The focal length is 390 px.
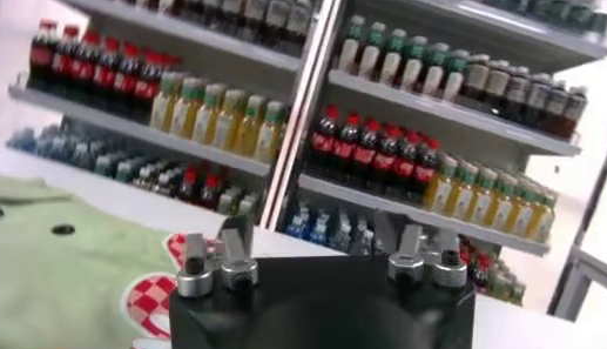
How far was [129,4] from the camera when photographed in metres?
1.29

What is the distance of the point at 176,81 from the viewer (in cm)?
131.6

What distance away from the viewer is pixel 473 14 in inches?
48.85

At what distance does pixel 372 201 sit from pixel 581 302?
26.18 inches

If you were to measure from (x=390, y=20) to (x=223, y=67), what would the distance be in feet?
2.25

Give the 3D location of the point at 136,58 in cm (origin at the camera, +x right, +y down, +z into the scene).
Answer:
(-55.3, -38.7, 130.9)

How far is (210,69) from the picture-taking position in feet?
5.19

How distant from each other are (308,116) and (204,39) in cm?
43.1

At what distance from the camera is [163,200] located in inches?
18.62

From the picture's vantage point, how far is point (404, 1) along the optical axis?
1304 millimetres

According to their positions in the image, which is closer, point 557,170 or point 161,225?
point 161,225

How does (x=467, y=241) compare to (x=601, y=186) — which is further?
(x=467, y=241)

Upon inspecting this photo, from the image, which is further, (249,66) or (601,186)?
(249,66)

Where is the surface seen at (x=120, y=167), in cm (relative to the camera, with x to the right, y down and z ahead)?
(-61.4, -2.5, 134.0)

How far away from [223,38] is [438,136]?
0.91 meters

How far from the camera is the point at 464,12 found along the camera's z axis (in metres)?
1.25

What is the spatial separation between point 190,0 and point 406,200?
0.97 metres

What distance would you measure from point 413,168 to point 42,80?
127.7 cm

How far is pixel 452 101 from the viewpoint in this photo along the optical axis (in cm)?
128.2

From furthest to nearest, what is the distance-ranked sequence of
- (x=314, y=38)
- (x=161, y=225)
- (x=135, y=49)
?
1. (x=135, y=49)
2. (x=314, y=38)
3. (x=161, y=225)

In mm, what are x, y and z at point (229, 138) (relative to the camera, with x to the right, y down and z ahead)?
(-244, -122, 1309)

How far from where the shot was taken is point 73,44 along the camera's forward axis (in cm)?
129.6

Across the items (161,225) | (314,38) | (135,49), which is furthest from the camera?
(135,49)
